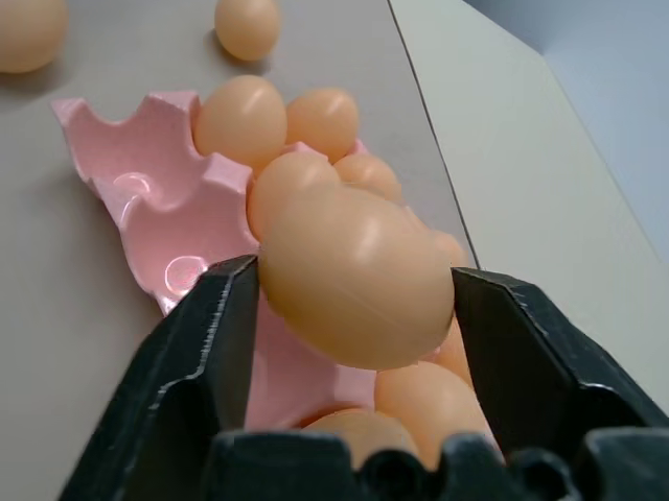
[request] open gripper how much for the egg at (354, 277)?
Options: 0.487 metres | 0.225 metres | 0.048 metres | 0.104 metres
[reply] 0.048 metres
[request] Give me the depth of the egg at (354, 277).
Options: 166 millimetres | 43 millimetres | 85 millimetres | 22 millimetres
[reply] 85 millimetres
